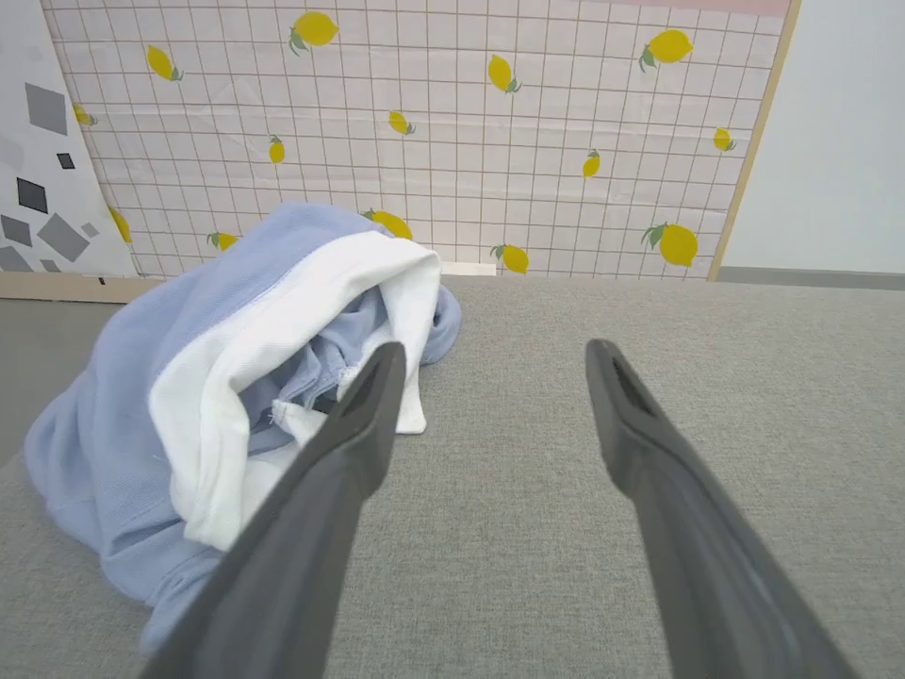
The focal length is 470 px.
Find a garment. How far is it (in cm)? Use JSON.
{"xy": [165, 441], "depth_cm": 18.4}
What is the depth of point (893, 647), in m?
0.165
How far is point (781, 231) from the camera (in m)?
1.067
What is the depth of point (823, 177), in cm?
100.0
